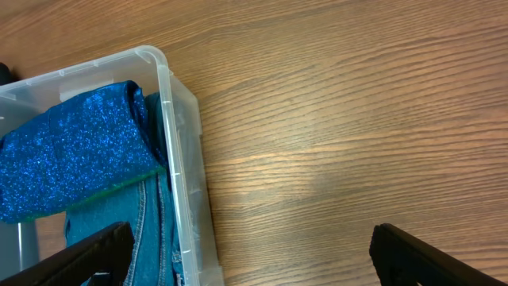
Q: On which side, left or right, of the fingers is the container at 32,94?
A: Left
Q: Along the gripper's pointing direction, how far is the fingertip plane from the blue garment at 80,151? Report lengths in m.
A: Roughly 0.205 meters
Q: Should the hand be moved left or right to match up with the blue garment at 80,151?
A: Left
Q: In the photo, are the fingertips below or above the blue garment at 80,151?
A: Below
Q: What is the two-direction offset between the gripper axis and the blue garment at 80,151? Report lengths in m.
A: Left 0.210 meters, then down 0.068 meters
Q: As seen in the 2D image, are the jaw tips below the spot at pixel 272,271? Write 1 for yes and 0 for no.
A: 0
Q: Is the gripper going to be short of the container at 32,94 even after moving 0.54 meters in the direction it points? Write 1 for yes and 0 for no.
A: 0
